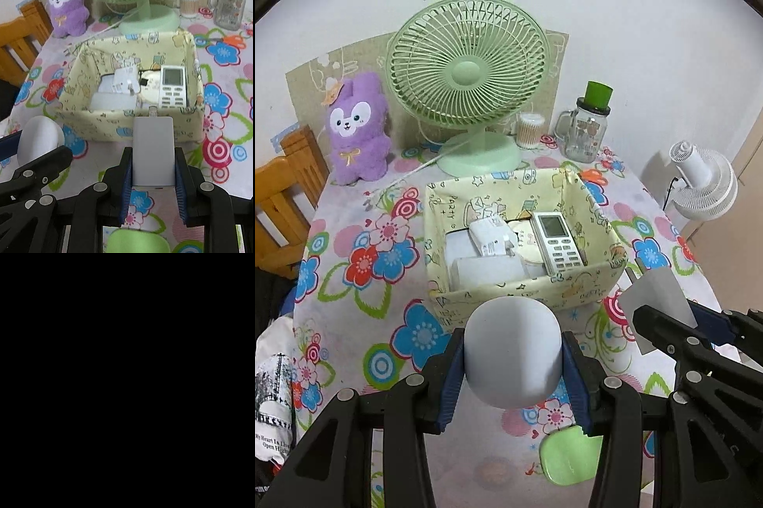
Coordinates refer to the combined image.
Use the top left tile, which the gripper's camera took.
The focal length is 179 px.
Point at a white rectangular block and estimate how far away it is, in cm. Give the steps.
Location: (153, 150)
Edge pixels: (132, 150), (174, 149)
Span in pixels = √((174 - 132)² + (150 - 149)²) = 42 px
Physical span ≈ 2.5 cm
Depth = focal length × physical span / span in pixels = 179 × 2.5 / 42 = 10.7 cm
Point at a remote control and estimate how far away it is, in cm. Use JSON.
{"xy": [173, 86], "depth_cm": 29.3}
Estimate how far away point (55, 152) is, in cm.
11.4
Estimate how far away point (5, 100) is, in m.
0.662
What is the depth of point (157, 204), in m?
0.234
